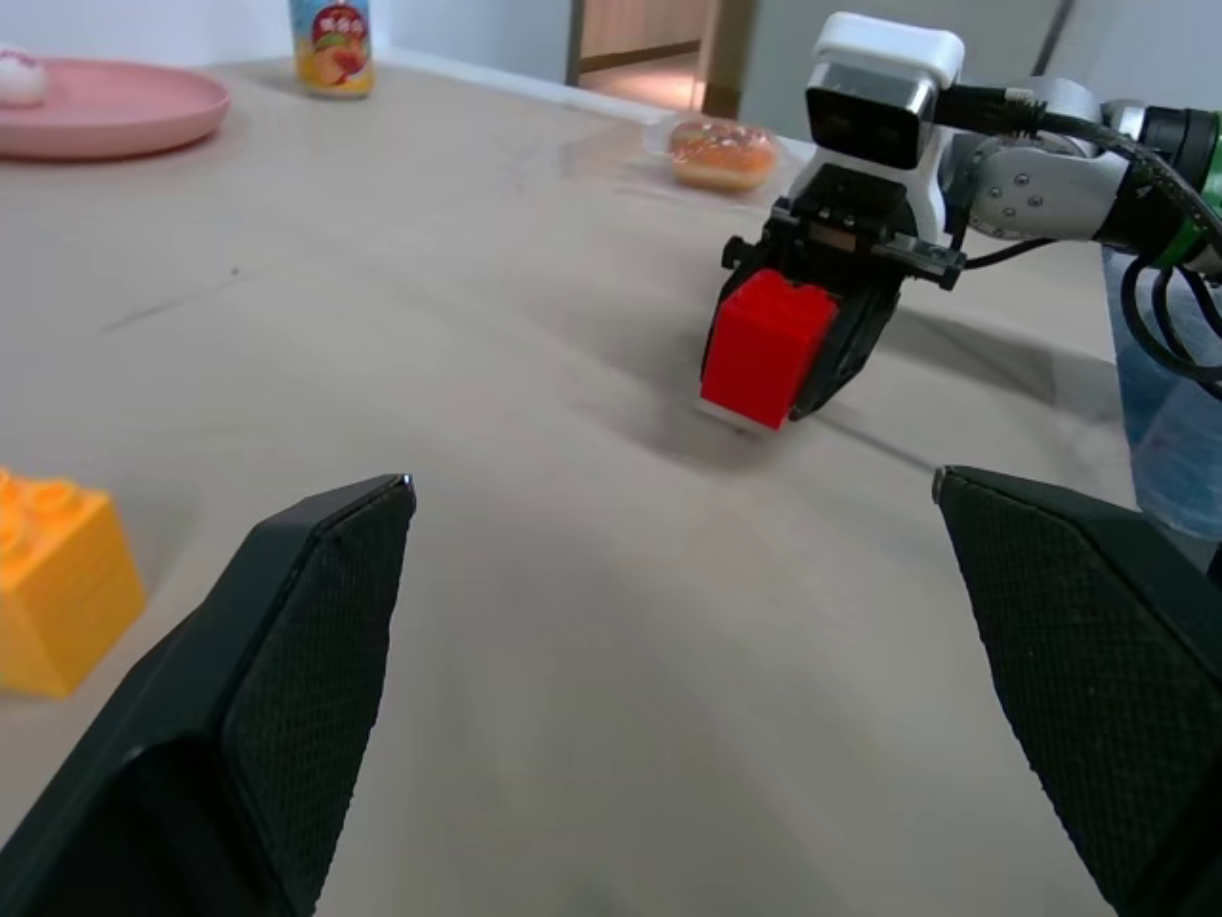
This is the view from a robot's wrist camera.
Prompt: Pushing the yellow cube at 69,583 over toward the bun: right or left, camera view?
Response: right

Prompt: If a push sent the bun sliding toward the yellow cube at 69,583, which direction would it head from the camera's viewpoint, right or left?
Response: left

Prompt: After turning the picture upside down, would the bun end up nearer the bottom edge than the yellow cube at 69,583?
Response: yes

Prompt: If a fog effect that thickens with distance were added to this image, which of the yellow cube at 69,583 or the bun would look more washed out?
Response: the bun

